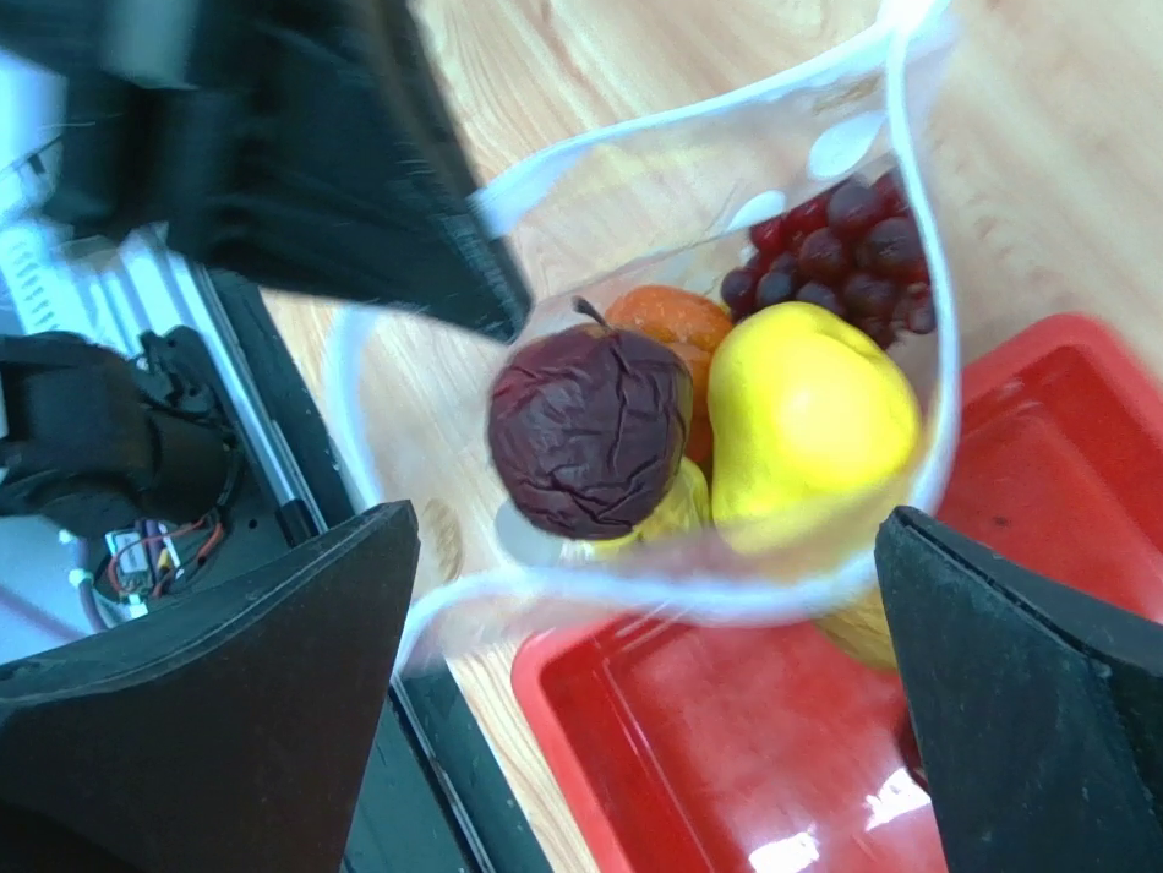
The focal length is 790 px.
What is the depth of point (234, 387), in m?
0.495
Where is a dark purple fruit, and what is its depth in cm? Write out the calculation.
Position in the image: (590, 391)
Endpoints: (533, 523), (638, 333)
Size in pixels = sqrt((638 - 533)^2 + (523 - 333)^2) = 217 px
Physical size: about 6.3 cm
Distance = focal length * physical size / size in pixels = 790 * 6.3 / 217 = 22.9 cm
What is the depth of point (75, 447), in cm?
35.9
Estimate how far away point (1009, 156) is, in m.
0.405
